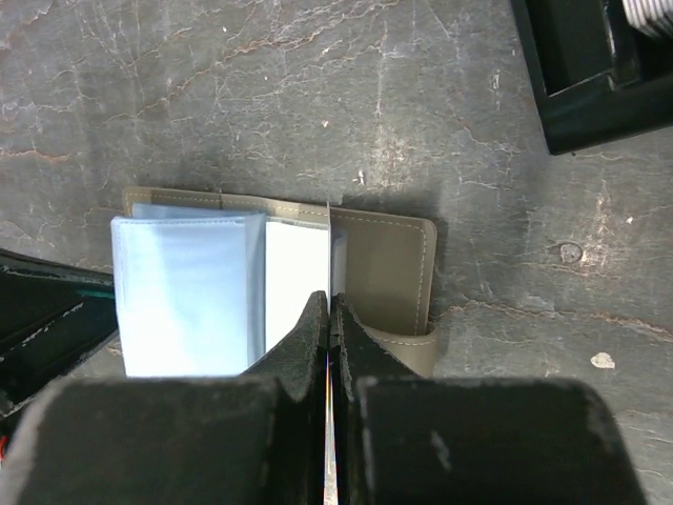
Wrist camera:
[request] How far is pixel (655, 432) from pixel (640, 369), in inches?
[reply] Approximately 0.9 inches.
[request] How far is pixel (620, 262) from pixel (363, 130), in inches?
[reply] Approximately 4.0 inches.
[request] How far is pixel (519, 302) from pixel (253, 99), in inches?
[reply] Approximately 5.4 inches.
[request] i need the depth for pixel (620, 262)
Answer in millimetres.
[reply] Approximately 136 millimetres.
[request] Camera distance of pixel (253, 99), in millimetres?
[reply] Approximately 179 millimetres.
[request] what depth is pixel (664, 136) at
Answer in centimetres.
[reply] Approximately 12.4 centimetres.
